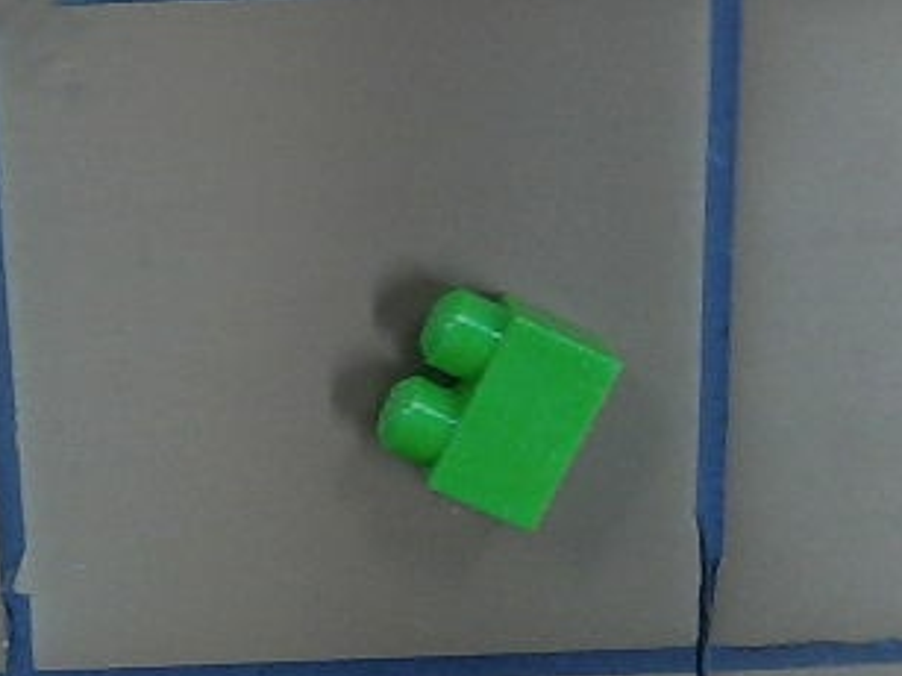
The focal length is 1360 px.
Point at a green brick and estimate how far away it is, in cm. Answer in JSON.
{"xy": [500, 424], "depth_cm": 42.7}
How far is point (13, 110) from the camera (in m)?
0.437
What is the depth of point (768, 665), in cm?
47.8
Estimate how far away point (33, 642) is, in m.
0.478
